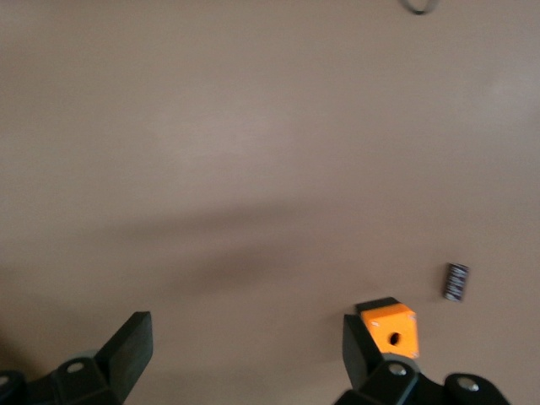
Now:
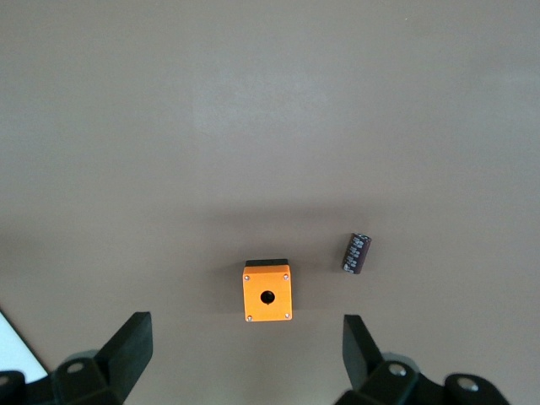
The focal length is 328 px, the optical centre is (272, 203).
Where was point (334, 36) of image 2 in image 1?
[419, 86]
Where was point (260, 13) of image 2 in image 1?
[353, 70]
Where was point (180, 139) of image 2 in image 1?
[285, 194]
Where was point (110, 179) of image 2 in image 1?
[216, 242]
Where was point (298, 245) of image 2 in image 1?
[401, 282]
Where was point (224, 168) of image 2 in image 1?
[329, 217]
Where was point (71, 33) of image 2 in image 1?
[170, 100]
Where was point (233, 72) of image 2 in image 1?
[332, 125]
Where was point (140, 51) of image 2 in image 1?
[241, 113]
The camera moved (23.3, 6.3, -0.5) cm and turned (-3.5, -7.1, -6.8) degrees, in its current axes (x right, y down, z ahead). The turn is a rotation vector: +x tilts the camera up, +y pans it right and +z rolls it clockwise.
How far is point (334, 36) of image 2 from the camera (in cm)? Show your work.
In image 1: (419, 86)
Lens distortion: small
Corrected for the turn = (419, 86) rotated by (3.5, 7.1, 6.8) degrees = (491, 76)
Disparity in x = 491 − 334 = 157 px
Pixels from centre = 491 − 272 = 219 px
Depth = (focal length × move right − pixels from centre × move ahead) / disparity = (328 × 23.3 − 219 × (-0.5)) / 157 = (7642.4 − (-109.5)) / 157 = 7751.9 / 157 = 49.4 cm
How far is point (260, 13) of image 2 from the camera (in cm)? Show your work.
In image 1: (353, 70)
Lens distortion: small
Corrected for the turn = (353, 70) rotated by (3.5, 7.1, 6.8) degrees = (418, 54)
Disparity in x = 418 − 260 = 158 px
Pixels from centre = 418 − 272 = 146 px
Depth = (focal length × move right − pixels from centre × move ahead) / disparity = (328 × 23.3 − 146 × (-0.5)) / 158 = (7642.4 − (-73)) / 158 = 7715.4 / 158 = 48.8 cm
